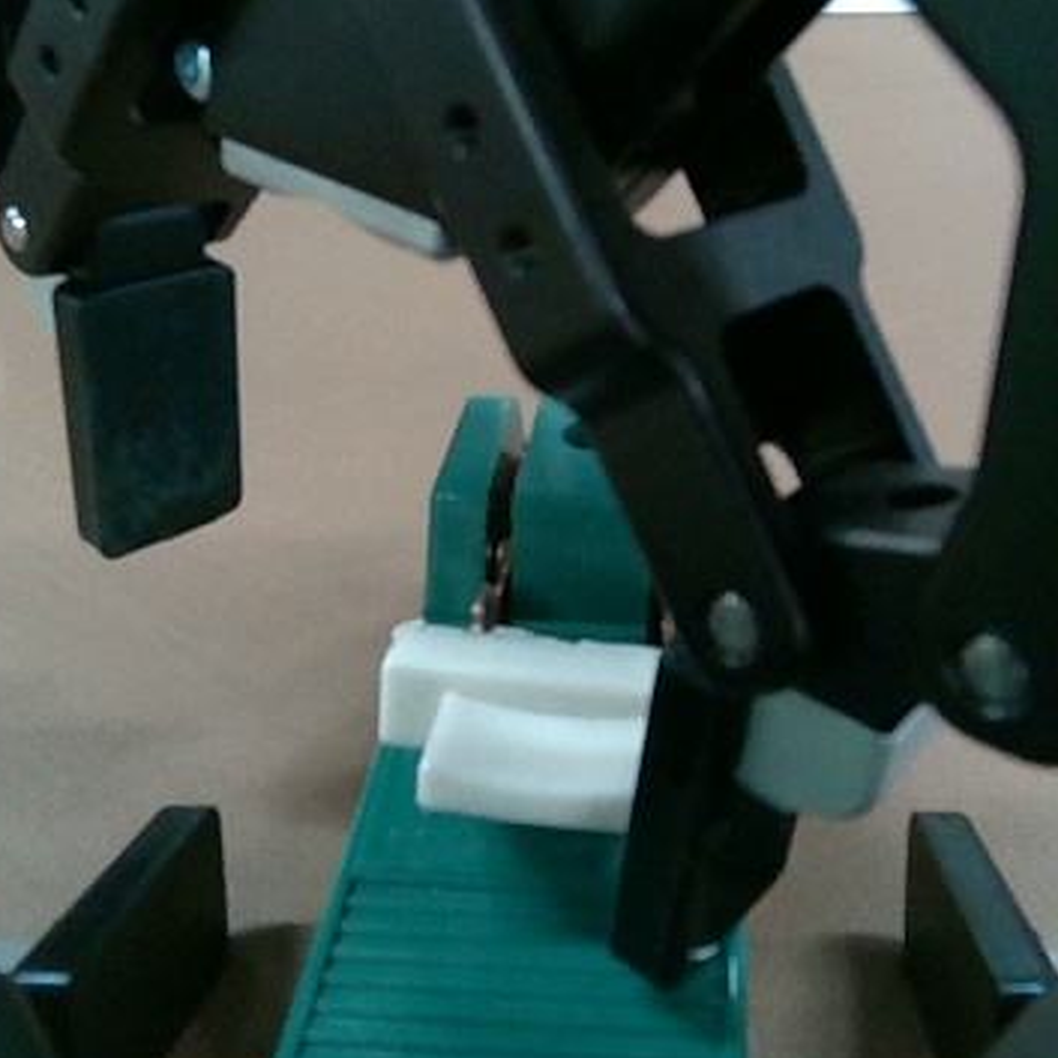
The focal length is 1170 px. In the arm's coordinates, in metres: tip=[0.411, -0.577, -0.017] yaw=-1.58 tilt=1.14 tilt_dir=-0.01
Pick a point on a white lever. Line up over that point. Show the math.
White lever: at (523, 717)
Spot straight below the gripper: (565, 880)
Gap right in the picture ~ -0.002 m
Gap up in the picture ~ -0.021 m (measured in the arm's xy plane; from this camera angle, the point appears above the landing spot)
Picture right, in the arm's axes = (cos(yaw), sin(yaw)) = (cos(-1.58), sin(-1.58)) = (-0.009, -1.000)
Picture up, in the arm's axes = (-sin(yaw), cos(yaw)) = (1.000, -0.009)
Move = gap right * picture right + gap up * picture up = -0.002 * (-0.009, -1.000) + (-0.021) * (1.000, -0.009) = (-0.021, 0.002) m
New position = tip + move = (0.411, -0.577) + (-0.021, 0.002) = (0.390, -0.575) m
Length of the move = sqrt((-0.021)**2 + 0.002**2) = 0.021 m
Lined up before the move (within 0.02 m)? 0.021 >= 0.02, so no
